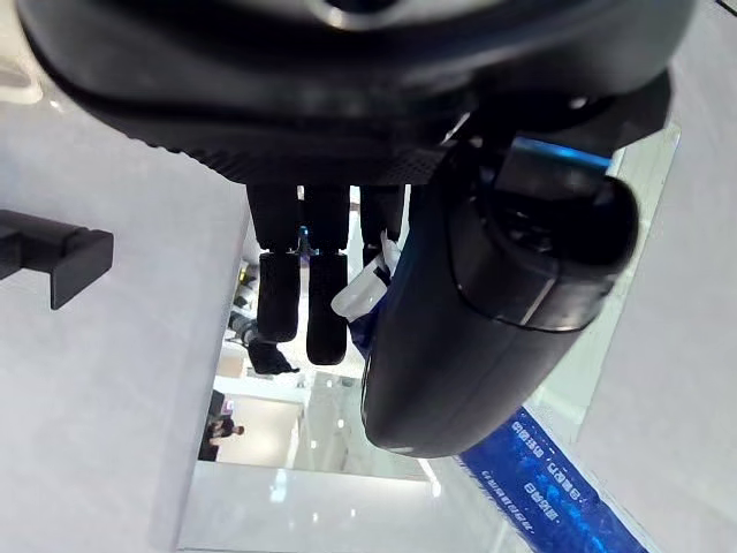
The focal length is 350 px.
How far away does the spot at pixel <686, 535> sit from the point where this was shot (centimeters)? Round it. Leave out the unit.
68
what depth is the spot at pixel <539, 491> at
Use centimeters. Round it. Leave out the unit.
11
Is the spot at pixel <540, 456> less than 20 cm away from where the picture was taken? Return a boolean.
true
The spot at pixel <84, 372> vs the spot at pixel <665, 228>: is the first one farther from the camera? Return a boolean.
false
